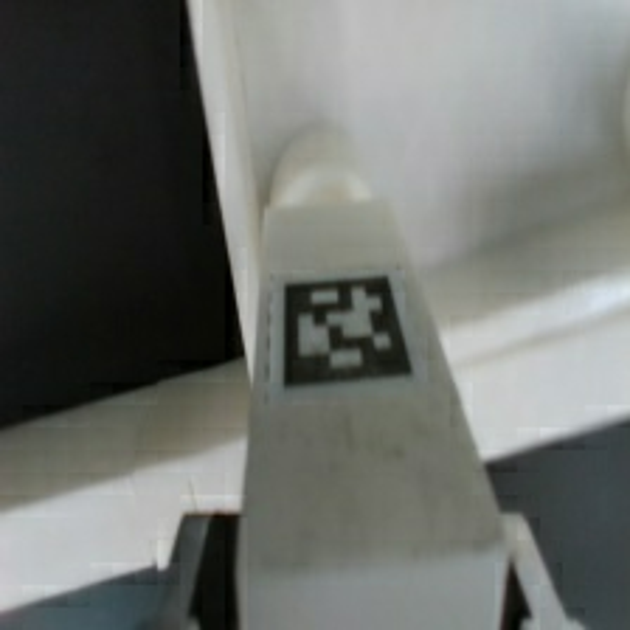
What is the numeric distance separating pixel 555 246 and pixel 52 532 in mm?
168

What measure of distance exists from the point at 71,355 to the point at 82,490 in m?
0.033

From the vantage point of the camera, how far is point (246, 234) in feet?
0.378

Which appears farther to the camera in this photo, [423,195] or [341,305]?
[423,195]

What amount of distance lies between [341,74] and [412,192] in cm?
3.1

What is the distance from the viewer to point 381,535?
0.055 metres

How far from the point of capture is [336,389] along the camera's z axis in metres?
0.070

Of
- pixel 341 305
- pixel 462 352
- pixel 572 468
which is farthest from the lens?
pixel 572 468

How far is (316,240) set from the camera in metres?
0.097

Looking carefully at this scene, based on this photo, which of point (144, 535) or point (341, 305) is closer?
point (341, 305)

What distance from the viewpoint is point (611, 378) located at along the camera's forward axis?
133 mm

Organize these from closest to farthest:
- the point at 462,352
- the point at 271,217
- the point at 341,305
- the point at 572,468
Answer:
the point at 341,305 → the point at 271,217 → the point at 462,352 → the point at 572,468

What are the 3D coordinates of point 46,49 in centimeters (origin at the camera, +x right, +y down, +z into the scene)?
(-8.0, -4.3, 13.0)

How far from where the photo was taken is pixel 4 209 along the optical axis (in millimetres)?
141

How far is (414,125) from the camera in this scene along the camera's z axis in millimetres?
138

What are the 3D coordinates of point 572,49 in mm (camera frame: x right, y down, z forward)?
(77, -45, 135)

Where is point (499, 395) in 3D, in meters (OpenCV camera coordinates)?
(0.053, 0.014, 0.132)

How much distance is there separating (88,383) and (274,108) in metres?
0.087

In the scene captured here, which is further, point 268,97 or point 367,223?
point 268,97

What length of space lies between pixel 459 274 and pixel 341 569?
0.107m

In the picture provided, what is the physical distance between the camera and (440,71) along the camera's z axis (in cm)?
13.4

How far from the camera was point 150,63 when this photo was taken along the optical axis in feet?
0.434

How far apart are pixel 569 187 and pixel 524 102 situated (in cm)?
2.4
